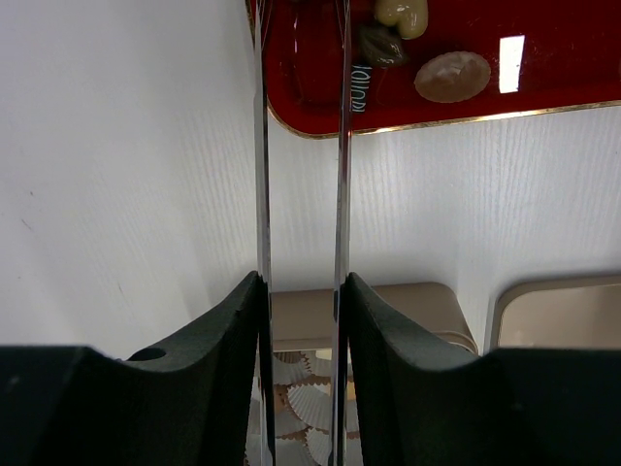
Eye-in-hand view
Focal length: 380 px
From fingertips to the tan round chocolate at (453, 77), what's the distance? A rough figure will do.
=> 13 cm
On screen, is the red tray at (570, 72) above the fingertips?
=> yes
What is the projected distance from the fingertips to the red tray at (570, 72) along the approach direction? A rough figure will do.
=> 11 cm
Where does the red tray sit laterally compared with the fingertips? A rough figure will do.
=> right: 14 cm
